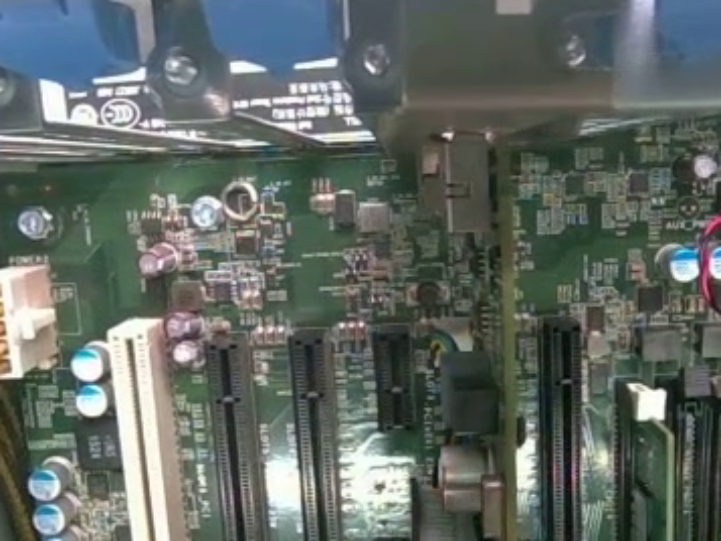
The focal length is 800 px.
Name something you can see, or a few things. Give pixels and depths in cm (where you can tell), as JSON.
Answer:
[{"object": "blue bracket latches", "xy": [261, 19], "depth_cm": 7.3}, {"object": "red-and-black wire", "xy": [709, 281]}]

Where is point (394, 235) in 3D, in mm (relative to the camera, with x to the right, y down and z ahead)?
(9, -8, 196)

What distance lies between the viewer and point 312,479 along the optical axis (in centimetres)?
20.3

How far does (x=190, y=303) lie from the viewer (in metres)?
0.199

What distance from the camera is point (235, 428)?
201mm

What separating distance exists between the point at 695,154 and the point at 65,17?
6.15 inches

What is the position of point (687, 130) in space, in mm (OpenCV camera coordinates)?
(79, -34, 188)

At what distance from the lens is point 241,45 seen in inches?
2.95

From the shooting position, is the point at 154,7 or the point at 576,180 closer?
the point at 154,7

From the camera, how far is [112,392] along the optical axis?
7.82 inches

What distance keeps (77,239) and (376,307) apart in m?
0.075

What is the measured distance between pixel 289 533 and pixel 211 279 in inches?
2.70

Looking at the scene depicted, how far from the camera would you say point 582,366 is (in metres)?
0.196

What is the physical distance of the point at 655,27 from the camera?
80mm

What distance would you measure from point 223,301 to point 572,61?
0.133 metres

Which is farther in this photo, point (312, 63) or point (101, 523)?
point (101, 523)

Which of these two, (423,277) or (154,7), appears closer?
(154,7)

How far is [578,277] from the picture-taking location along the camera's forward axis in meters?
0.194
